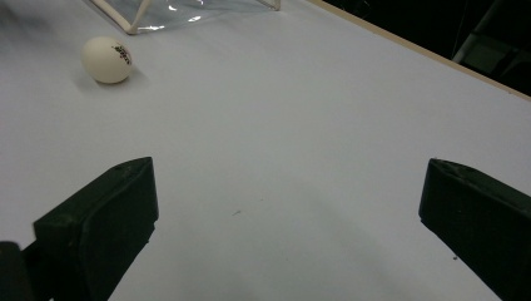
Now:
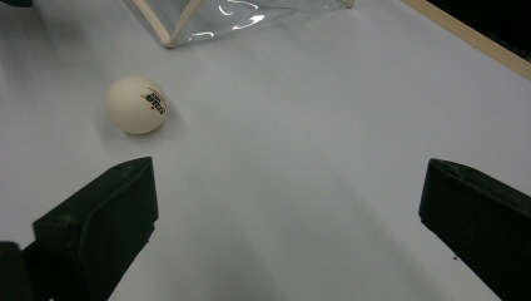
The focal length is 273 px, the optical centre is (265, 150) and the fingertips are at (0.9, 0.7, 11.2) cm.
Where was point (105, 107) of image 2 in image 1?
[82, 59]
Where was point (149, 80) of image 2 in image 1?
[117, 40]
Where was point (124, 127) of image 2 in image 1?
[97, 75]
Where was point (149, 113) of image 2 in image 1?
[118, 62]
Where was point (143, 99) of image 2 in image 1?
[113, 49]
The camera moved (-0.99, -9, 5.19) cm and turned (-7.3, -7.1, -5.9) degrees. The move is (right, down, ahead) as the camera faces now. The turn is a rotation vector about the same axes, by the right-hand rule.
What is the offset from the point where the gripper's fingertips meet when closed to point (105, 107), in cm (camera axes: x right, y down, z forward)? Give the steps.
Match in image 1: (82, 59)
Lens distortion: small
Without the rotation = (82, 59) rotated by (7.3, 7.1, 5.9) degrees = (131, 10)
Parallax in y = 10 − 107 = -97 px
Pixels from centre = 10 − 150 = -140 px
Depth = (focal length × move down − pixels from centre × move ahead) ÷ parallax = (273 × (-9) − (-140) × 5.19) ÷ (-97) = (-2457 − (-726.6)) ÷ (-97) = -1730.4 ÷ (-97) = 17.8 cm
Right of the camera = (x − centre x) × depth ÷ focal length = (105 − 265) × 17.8 ÷ 273 = -10.4 cm
Down from the camera = (y − centre y) × depth ÷ focal length = (107 − 150) × 17.8 ÷ 273 = -2.8 cm
Offset = (right, down, depth) − fingertips = (-10.4, -2.8, 17.8) − (0.9, 0.7, 11.2) = (-11.3, -3.5, 6.6) cm
Is that point where the fingertips would close? no
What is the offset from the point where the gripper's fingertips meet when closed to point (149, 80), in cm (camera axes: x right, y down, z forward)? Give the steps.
Match in image 1: (117, 40)
Lens distortion: small
Without the rotation = (117, 40) rotated by (7.3, 7.1, 5.9) degrees = (164, -9)
Parallax in y = -9 − 80 = -89 px
Pixels from centre = -9 − 150 = -159 px
Depth = (focal length × move down − pixels from centre × move ahead) ÷ parallax = (273 × (-9) − (-159) × 5.19) ÷ (-89) = (-2457 − (-825.21)) ÷ (-89) = -1631.79 ÷ (-89) = 18.3 cm
Right of the camera = (x − centre x) × depth ÷ focal length = (149 − 265) × 18.3 ÷ 273 = -7.8 cm
Down from the camera = (y − centre y) × depth ÷ focal length = (80 − 150) × 18.3 ÷ 273 = -4.7 cm
Offset = (right, down, depth) − fingertips = (-7.8, -4.7, 18.3) − (0.9, 0.7, 11.2) = (-8.7, -5.4, 7.1) cm
Is that point where the fingertips would close? no
